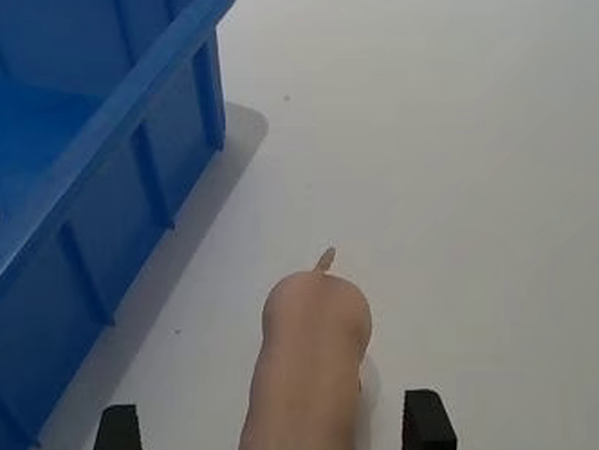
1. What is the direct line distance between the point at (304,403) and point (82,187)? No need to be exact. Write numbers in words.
three inches
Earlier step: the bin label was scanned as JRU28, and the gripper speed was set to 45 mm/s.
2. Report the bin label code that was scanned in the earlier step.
The scanned bin label code was JRU28.
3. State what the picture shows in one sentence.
A tan, rounded object with a stem-like tip lies between two dark gripper tips on a pale surface, beside a blue plastic bin.
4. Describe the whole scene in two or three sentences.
A blue plastic bin with ribbed sides stands at the left on a plain whitish surface. A smooth, tan, rounded object with a short stem-like tip lies at the bottom centre, partly out of frame. Two dark gripper tips show at the bottom edge, one on each side of the tan object.
